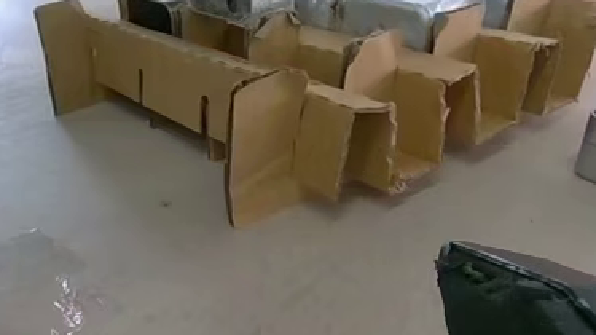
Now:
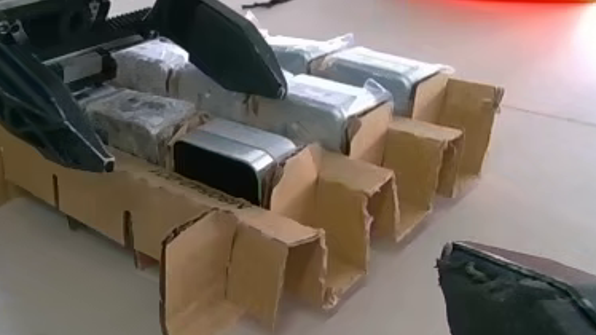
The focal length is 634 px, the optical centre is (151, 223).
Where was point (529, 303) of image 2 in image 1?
on the gripper
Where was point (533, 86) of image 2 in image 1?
out of view
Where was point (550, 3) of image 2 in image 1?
out of view
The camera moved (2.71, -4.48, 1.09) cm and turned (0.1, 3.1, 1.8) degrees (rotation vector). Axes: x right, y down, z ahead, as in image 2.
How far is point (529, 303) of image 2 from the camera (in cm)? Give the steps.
In image 1: it moves with the camera, so can't triangulate
Depth by eye ≈ 7.5 cm
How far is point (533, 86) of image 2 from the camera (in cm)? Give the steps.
In image 1: out of view, so can't triangulate
Depth by eye ≈ 36.3 cm
